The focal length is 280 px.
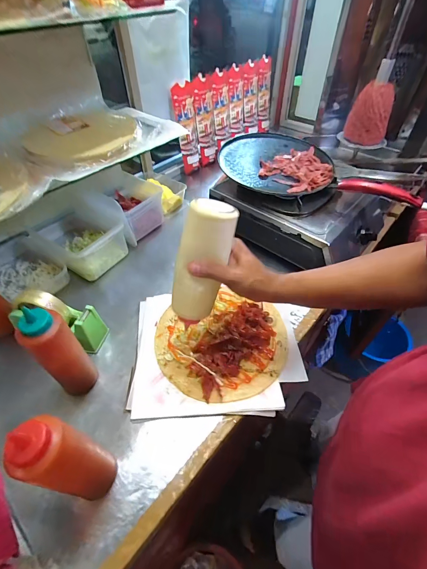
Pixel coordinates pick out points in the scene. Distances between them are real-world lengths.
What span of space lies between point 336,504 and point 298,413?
0.63 meters

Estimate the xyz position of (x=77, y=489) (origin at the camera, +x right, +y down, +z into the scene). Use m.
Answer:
(-0.168, 0.253, 0.344)

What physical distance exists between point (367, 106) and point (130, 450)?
985 mm

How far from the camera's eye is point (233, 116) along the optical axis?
1.07m

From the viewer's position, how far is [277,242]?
0.67m

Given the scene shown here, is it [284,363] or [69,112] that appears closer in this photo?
[284,363]

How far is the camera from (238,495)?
43.46 inches

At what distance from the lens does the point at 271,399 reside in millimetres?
468

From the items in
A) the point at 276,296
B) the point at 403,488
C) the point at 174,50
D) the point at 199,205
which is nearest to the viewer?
the point at 403,488

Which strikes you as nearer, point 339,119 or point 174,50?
point 174,50

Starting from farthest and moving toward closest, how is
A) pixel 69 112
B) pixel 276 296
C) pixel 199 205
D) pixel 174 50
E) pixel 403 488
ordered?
pixel 174 50
pixel 69 112
pixel 276 296
pixel 199 205
pixel 403 488

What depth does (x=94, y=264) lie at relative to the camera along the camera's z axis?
65.6 centimetres

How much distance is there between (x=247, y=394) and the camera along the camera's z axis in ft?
1.56

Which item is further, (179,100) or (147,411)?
(179,100)

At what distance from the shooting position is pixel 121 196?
88.5 centimetres

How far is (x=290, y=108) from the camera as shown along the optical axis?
1325 millimetres

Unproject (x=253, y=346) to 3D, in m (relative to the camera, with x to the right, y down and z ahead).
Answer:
(0.076, 0.118, 0.533)

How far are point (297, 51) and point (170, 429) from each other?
1.33m

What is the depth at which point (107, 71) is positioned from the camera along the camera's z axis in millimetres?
709

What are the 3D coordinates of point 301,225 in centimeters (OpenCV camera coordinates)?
(19.3, -13.0, 61.5)

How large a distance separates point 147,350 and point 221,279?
242 millimetres

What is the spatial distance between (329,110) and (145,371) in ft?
3.68

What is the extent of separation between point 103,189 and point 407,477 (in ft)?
3.06
